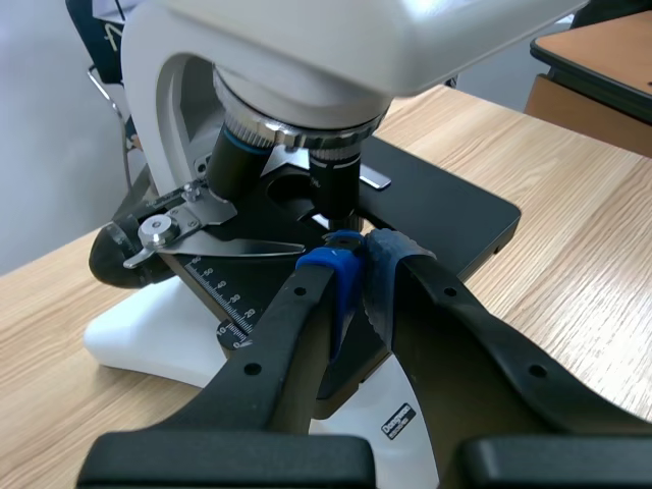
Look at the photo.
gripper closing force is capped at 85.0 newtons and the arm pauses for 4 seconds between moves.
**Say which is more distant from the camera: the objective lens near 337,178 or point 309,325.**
the objective lens near 337,178

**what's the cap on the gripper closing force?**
85.0 newtons

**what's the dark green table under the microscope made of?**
it's not dark green, it's light wood-look

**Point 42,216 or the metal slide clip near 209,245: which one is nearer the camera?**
the metal slide clip near 209,245

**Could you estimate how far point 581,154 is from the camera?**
54.9 centimetres

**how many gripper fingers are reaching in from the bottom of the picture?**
two

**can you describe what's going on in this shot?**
a white microscope with a black stage sits on a pale wood-grain table. a black gripper with blue-tipped fingers reaches in from the bottom, close to the stage. there's a grey surface behind on the left and a brown piece of furniture in the top right corner.

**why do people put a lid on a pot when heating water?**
it traps heat and steam so the water boils faster.

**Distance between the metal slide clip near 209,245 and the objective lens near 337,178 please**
6.5 centimetres

